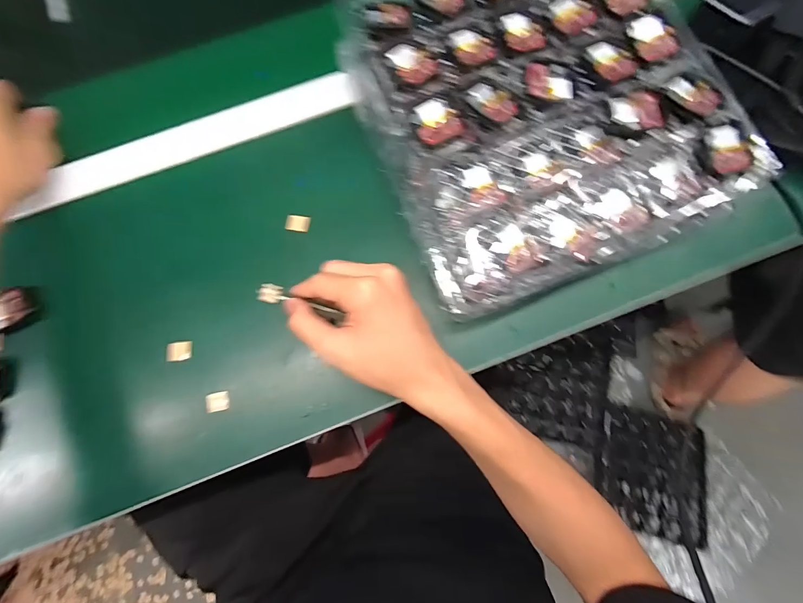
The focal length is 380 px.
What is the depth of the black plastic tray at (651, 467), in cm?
91.5
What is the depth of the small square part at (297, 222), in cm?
36.8
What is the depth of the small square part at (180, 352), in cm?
34.2
